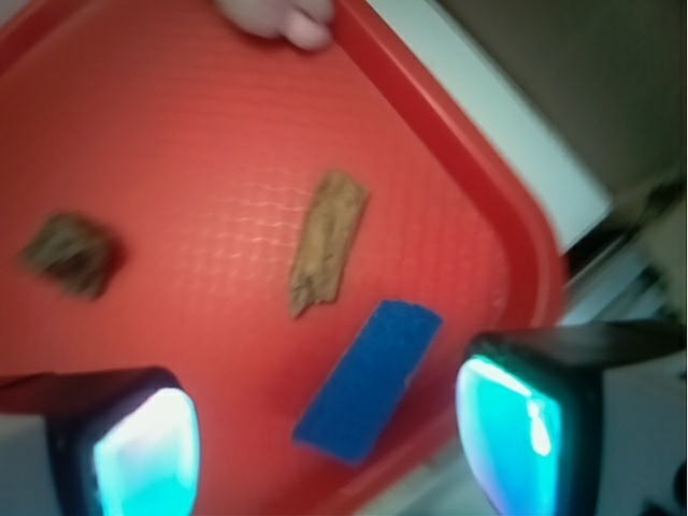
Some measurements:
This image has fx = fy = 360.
If the rock were in the middle of the frame, which direction, left or right, would the camera turn to put the blue sponge there instead?
Right

Where should a robot be, left or right of the rock, to pull it away from the side edge of the picture it's nearest?
Right

